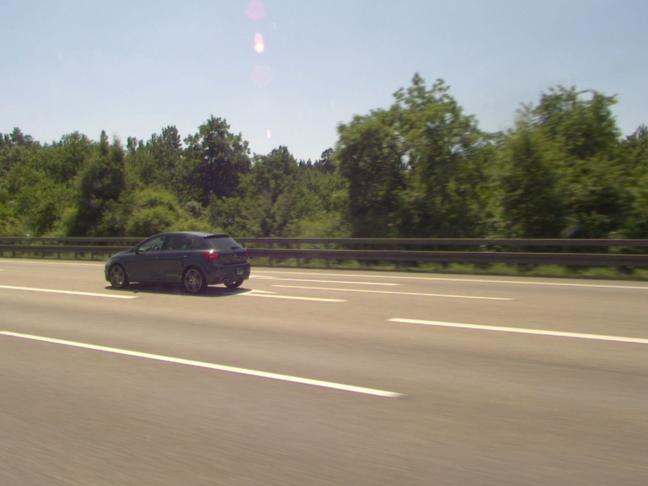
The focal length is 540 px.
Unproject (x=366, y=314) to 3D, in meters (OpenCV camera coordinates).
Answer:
(0.73, 1.21, 9.66)

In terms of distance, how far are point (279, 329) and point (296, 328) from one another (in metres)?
0.26

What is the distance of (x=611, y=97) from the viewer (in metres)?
25.2

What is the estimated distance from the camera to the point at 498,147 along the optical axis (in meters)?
27.1

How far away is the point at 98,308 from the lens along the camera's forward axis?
33.0 feet

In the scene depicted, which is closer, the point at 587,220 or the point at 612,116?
the point at 587,220

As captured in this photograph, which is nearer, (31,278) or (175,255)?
(175,255)

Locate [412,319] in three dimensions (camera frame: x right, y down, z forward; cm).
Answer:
(146, 123, 936)

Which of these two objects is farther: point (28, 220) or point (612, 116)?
point (28, 220)

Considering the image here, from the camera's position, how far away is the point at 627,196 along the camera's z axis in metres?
22.1

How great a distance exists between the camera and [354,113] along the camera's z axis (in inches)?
1105

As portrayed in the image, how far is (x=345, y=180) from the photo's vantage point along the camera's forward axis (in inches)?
1045

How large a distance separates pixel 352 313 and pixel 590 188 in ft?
53.1

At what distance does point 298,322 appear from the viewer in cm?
885

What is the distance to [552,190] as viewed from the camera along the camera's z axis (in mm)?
22602

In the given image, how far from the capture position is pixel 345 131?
85.8 ft

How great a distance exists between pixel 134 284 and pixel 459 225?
45.8 feet

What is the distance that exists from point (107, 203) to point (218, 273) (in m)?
25.1

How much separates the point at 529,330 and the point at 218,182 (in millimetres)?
69393

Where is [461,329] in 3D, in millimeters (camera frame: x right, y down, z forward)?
(2042, 1232, 8381)

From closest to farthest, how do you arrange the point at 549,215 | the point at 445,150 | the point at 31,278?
the point at 31,278 < the point at 549,215 < the point at 445,150

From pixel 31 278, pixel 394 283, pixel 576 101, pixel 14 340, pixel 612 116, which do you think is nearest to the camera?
pixel 14 340

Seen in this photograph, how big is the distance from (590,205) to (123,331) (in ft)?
67.1
